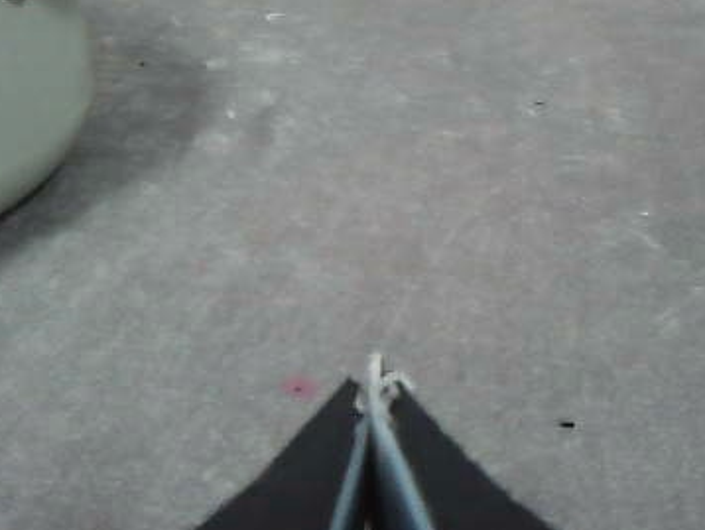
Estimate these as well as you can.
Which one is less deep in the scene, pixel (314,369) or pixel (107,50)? Pixel (314,369)
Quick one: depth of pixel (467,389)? 30.0 cm
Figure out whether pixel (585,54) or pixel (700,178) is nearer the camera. Pixel (700,178)
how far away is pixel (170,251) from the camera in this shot 35.4 cm
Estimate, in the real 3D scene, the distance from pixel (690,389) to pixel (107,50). 36.7 cm
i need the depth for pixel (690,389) 30.5 cm
